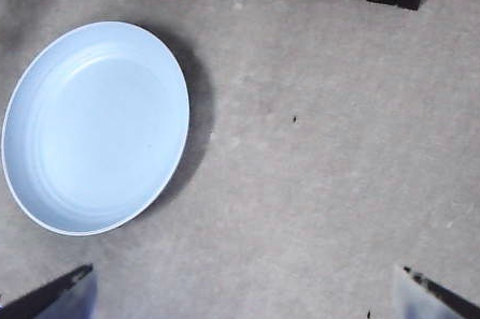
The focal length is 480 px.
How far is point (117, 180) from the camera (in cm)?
45.0
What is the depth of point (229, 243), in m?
0.407
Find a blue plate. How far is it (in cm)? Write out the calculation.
Pixel: (97, 124)
Edges: (45, 227), (144, 30)
Size in the image = √((144 - 45)² + (227 - 30)²) = 220 px
True size ≈ 20.0 cm
Depth = focal length × true size / size in the image = 480 × 20.0 / 220 = 43.6 cm
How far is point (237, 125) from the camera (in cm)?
42.3
